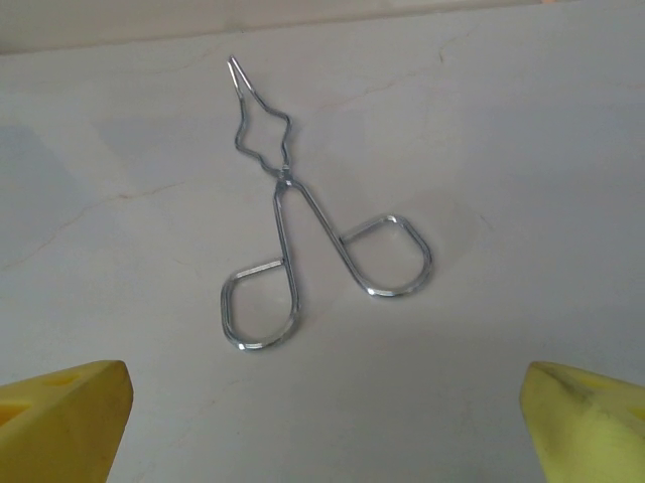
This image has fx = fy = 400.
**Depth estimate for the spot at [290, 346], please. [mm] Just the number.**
177

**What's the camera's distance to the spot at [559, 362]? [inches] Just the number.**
6.0

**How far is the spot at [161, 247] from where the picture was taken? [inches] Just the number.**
9.0

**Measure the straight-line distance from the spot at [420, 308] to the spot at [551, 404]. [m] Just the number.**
0.094

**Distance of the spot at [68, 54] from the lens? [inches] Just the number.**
17.3

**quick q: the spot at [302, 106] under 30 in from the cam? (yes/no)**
Yes.

